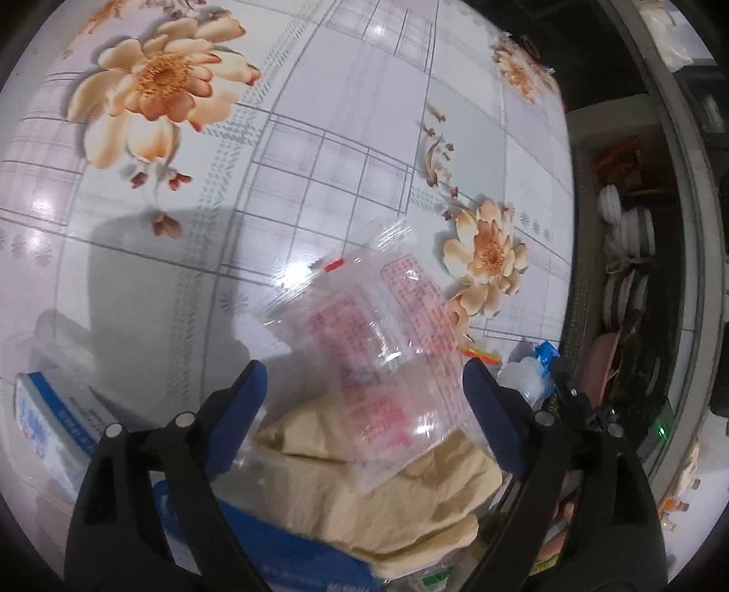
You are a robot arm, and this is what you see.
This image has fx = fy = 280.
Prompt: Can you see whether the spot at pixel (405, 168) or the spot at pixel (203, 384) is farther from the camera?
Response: The spot at pixel (405, 168).

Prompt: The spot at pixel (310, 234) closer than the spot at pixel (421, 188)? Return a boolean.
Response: True

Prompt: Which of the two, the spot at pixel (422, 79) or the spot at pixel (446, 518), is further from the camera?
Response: The spot at pixel (422, 79).

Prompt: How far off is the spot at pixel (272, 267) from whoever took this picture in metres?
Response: 0.140 m.

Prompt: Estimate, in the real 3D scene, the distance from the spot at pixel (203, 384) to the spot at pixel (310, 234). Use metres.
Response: 0.102 m.

